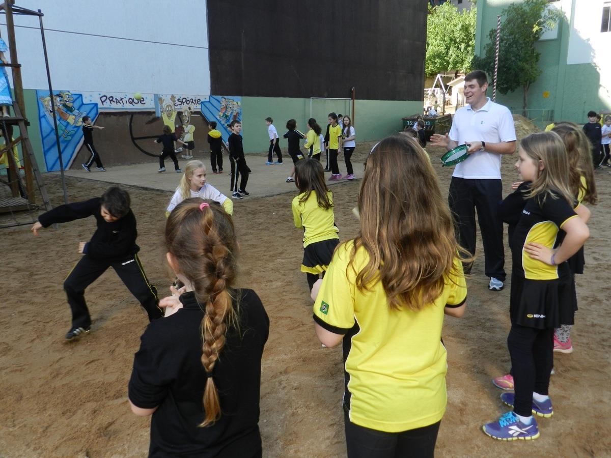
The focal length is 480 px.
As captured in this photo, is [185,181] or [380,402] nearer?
[380,402]

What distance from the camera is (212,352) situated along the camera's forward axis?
1483mm

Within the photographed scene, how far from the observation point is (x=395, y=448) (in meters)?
1.71

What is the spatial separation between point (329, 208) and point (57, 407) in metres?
2.57

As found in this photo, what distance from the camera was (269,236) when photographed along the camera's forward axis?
7.54m

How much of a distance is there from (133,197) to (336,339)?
9648 millimetres

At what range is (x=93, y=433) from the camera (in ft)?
9.51

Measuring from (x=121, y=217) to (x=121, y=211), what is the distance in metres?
0.11

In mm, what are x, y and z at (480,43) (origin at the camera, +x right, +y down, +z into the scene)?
(11190, -11874, 30391)

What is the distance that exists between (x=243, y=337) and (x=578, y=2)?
32851 millimetres

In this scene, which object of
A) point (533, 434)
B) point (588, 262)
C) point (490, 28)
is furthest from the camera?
point (490, 28)

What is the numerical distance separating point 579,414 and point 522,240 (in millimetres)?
1177

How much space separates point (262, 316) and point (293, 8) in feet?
69.0

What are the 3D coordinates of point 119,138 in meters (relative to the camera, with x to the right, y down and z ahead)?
(-6.34, -3.08, 16.17)

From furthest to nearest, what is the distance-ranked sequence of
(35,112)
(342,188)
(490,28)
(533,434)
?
(490,28), (35,112), (342,188), (533,434)

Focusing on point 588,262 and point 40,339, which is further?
point 588,262

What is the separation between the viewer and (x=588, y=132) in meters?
13.5

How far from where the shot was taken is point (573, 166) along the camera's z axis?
10.0 ft

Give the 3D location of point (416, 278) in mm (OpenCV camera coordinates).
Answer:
(376, 166, 1605)

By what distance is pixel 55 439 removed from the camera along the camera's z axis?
2852 millimetres

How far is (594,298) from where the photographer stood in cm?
475

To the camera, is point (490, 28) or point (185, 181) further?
point (490, 28)

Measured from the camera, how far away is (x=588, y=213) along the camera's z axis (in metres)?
2.94
